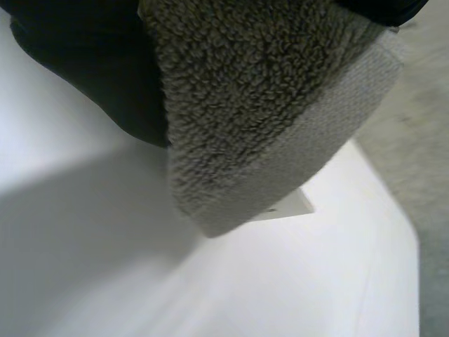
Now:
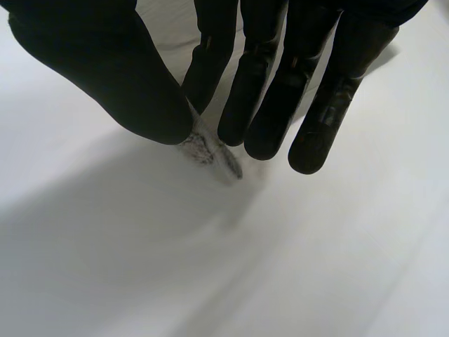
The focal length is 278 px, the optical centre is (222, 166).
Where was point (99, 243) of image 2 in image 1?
out of view
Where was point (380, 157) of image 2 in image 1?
[290, 292]
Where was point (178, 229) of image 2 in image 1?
out of view
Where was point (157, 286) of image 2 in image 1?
out of view
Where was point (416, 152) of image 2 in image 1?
[324, 270]
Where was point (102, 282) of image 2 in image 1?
out of view
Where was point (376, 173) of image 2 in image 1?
[288, 316]
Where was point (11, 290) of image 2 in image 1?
out of view
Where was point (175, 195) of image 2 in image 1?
out of view
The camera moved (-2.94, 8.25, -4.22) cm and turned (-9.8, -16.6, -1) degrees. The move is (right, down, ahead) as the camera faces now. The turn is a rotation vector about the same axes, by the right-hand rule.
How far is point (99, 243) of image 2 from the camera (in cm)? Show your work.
Same point in image 1: out of view, so can't triangulate
Depth by eye ≈ 17.8 cm
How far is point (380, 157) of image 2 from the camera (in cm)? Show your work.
Same point in image 1: (290, 292)
Lens distortion: small
Without the rotation = (290, 292) rotated by (9.8, 16.6, 1) degrees = (375, 251)
Parallax in y = 251 − 157 = 94 px
Pixels from centre = 251 − 166 = 85 px
Depth = (focal length × move down − pixels from centre × move ahead) / parallax = (278 × 8.25 − 85 × (-4.22)) / 94 = (2293.5 − (-358.7)) / 94 = 2652.2 / 94 = 28.2 cm
